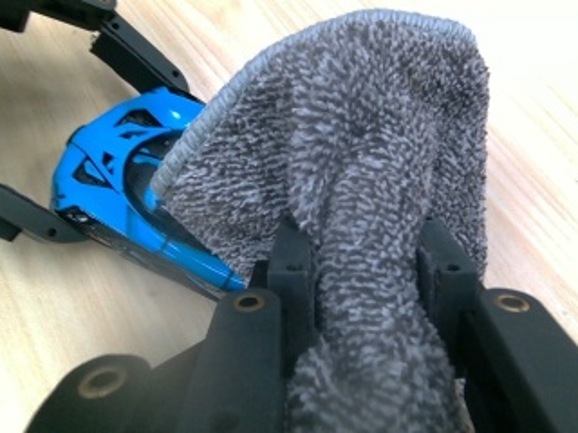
Query: Could you check if the bunched grey cloth at (363,136) is closer to the camera than 41 mm? Return a boolean.
Result: False
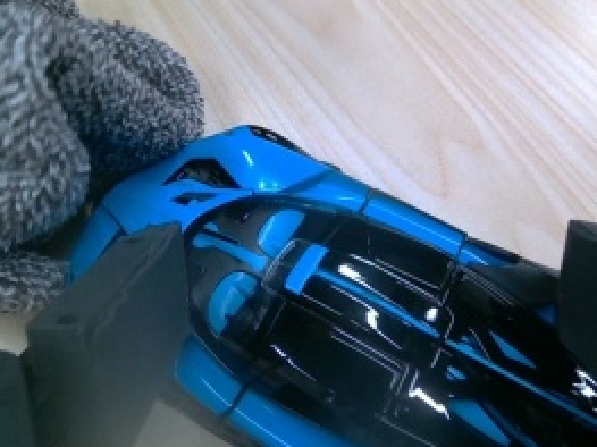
Query: Could you check if the car at (325,207) is closer to the camera than 50 mm? Return a boolean.
Result: False
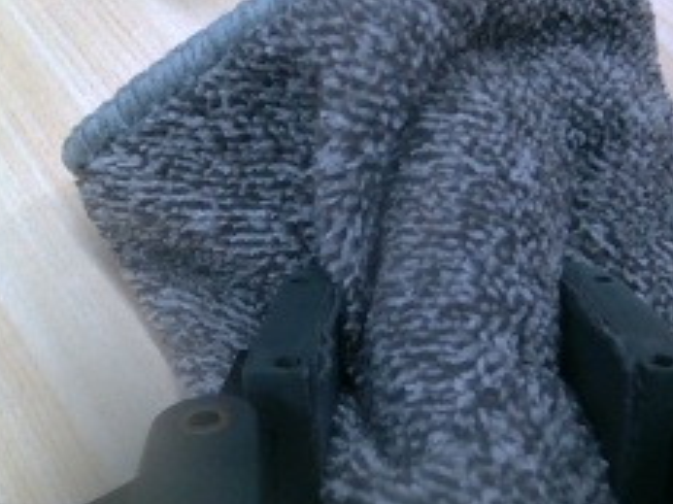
Query: Could you check if the towel at (429,117) is closer to the camera than 65 mm? Return a boolean.
Result: False
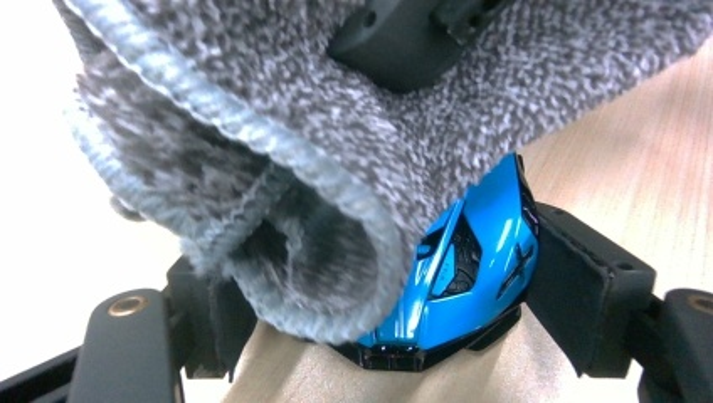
Query: Could you check if the glossy blue toy car at (463,277) is closer to the camera than 200 mm? Return a boolean.
Result: True
